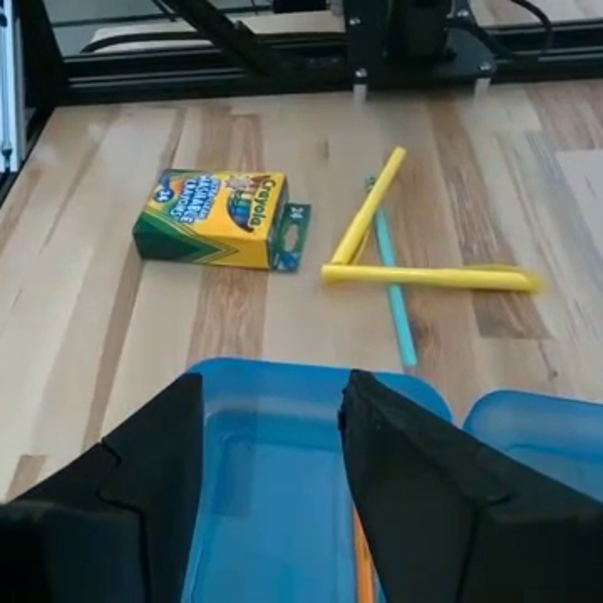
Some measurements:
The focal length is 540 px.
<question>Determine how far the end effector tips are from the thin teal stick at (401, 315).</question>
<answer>25.2 centimeters</answer>
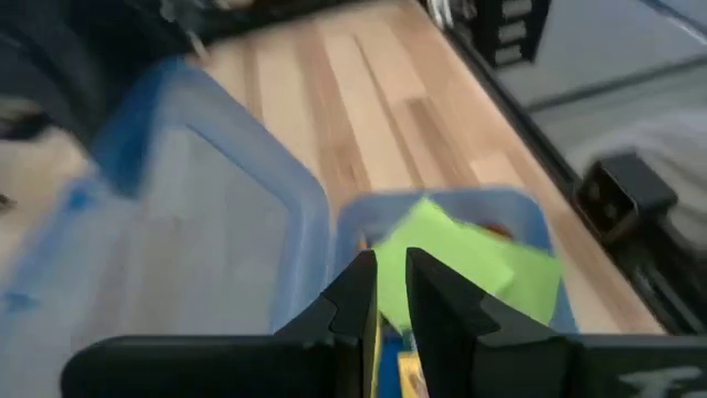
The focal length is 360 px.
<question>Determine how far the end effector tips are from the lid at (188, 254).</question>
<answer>23.6 centimeters</answer>
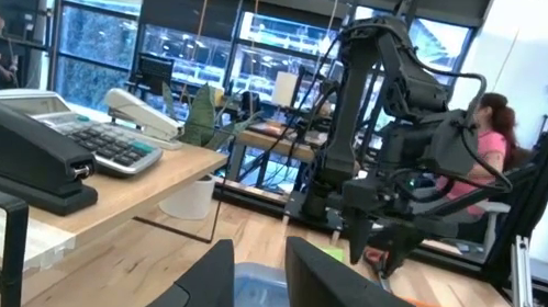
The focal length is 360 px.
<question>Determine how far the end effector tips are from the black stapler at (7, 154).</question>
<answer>19.3 centimeters</answer>
